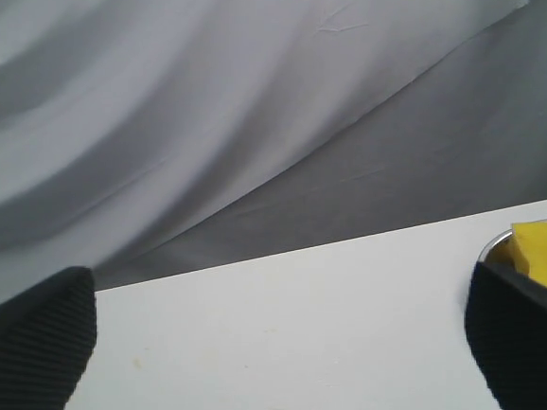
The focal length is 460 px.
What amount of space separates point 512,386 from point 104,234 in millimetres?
1219

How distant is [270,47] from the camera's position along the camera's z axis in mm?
1019

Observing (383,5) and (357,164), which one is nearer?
(383,5)

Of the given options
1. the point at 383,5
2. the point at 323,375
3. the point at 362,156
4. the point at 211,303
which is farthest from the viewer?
the point at 362,156

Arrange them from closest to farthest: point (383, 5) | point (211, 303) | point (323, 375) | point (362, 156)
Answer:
point (323, 375) < point (211, 303) < point (383, 5) < point (362, 156)

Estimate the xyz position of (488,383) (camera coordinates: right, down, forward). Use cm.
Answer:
(5.2, 4.3, 11.4)

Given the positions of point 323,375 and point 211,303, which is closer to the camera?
point 323,375

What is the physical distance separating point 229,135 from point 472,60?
1.900ft

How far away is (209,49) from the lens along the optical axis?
3.342 feet

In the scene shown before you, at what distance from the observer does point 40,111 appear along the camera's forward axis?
1091 mm

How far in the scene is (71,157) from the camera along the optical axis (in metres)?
1.098

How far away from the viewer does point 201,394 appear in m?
0.543

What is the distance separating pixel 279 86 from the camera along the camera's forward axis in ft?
3.470

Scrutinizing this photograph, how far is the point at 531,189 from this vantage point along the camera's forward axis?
3.997 ft

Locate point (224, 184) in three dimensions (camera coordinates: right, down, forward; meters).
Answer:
(-0.124, -0.053, 1.181)

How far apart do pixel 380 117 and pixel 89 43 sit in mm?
680

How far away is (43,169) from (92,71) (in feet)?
0.867

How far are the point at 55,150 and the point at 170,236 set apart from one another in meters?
0.350

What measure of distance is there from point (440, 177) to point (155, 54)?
29.79 inches

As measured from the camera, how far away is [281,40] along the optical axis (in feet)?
3.321

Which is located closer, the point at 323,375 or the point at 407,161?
the point at 323,375

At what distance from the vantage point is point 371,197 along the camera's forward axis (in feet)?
3.999

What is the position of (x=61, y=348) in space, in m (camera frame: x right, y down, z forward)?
(-0.047, 0.032, 0.106)
